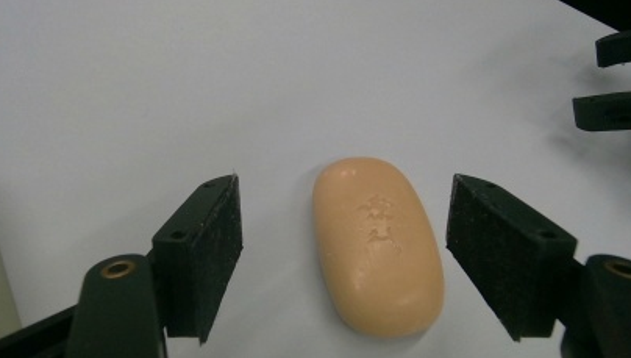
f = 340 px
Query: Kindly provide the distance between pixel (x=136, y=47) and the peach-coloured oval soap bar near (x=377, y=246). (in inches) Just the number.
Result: 9
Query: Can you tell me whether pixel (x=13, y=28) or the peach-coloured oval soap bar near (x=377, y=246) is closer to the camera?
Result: peach-coloured oval soap bar near (x=377, y=246)
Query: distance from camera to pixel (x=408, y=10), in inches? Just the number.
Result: 12
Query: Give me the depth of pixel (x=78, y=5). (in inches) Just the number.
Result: 10
